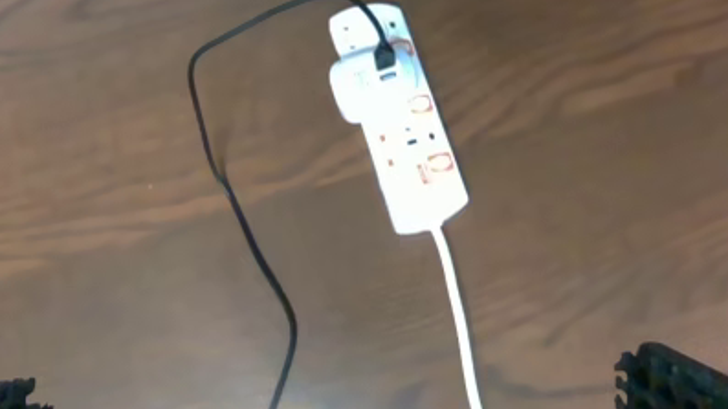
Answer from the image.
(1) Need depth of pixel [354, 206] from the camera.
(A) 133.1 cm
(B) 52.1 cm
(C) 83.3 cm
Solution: B
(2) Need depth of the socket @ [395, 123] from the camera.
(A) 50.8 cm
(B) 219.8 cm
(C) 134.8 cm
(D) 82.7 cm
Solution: A
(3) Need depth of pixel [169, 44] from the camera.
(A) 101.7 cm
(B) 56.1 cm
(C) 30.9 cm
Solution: B
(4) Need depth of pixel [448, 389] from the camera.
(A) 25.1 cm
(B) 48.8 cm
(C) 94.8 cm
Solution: B
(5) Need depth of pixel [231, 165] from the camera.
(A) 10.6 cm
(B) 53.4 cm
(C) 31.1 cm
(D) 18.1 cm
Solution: B
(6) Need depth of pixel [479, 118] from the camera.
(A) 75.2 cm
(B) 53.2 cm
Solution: B
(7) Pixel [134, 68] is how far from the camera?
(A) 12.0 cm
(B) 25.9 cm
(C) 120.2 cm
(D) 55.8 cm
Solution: D
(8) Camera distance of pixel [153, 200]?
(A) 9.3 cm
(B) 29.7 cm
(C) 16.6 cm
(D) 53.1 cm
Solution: D
